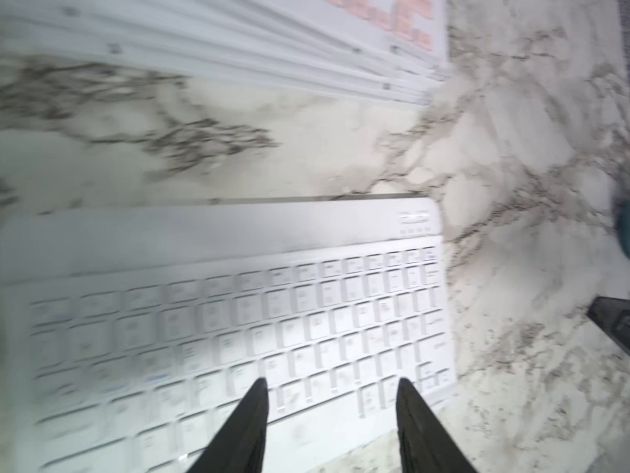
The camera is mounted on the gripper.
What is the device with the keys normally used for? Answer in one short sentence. It is used for typing text and commands into a computer or tablet.
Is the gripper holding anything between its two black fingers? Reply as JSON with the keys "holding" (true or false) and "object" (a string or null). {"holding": false, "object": null}
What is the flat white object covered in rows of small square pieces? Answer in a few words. A white keyboard
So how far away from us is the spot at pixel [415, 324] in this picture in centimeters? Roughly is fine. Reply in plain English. The range from the camera to the spot at pixel [415, 324] is 19 cm.
